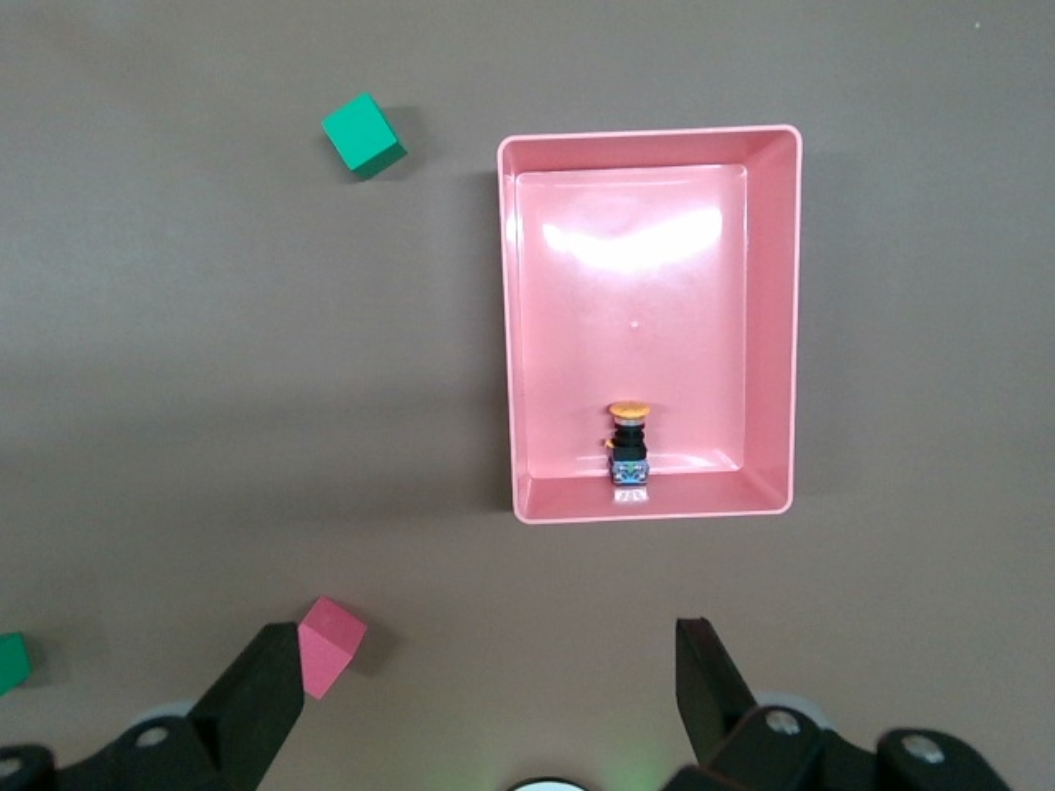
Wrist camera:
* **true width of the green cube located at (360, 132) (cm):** 5
